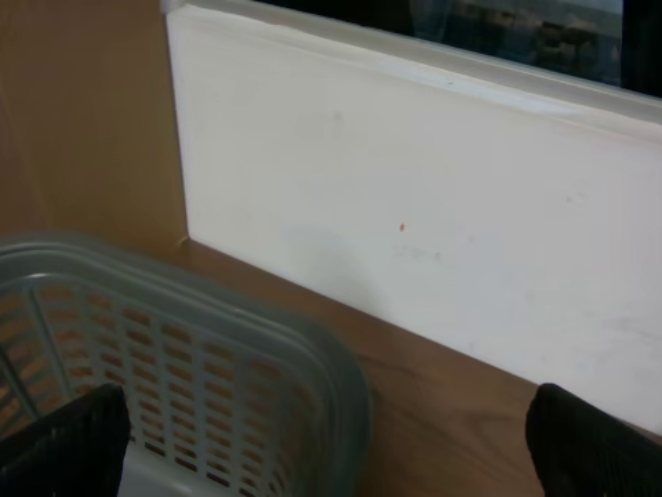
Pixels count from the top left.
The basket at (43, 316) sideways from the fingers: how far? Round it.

22 centimetres to the left

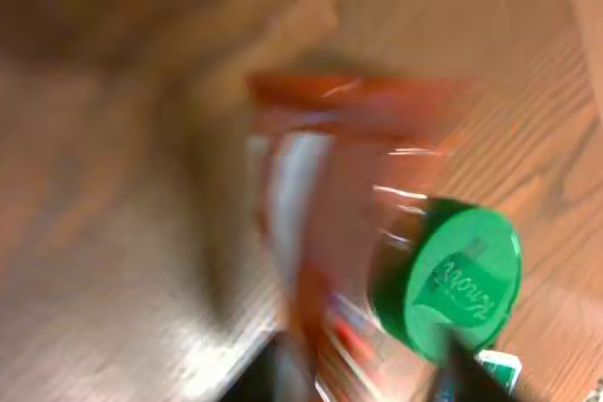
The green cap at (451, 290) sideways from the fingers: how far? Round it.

4 centimetres to the right

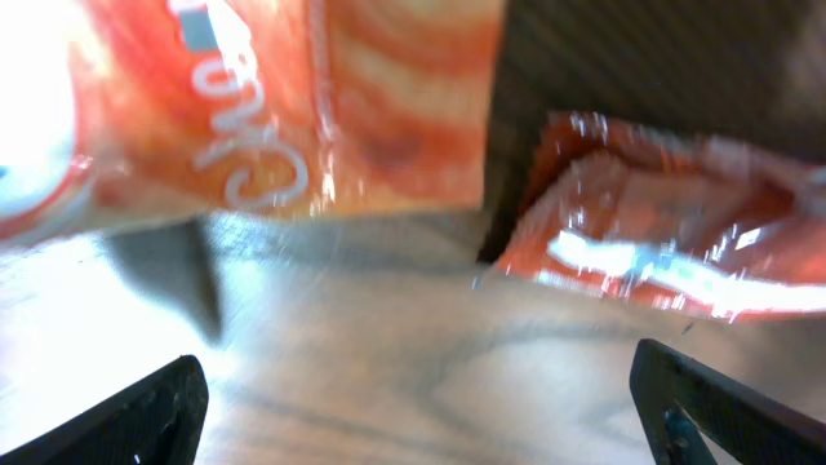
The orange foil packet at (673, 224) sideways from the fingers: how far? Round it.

6 centimetres to the right

